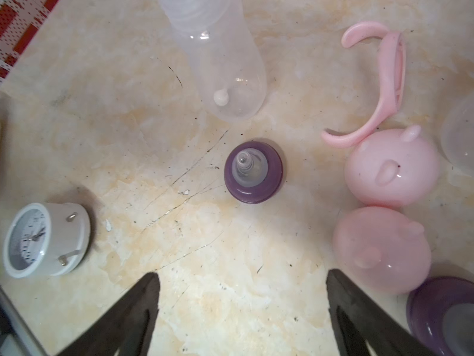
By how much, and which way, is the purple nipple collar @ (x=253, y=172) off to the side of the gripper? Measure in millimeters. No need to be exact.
Right by 12 millimetres
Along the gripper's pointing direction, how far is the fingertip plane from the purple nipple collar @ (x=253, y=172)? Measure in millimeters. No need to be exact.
125 millimetres
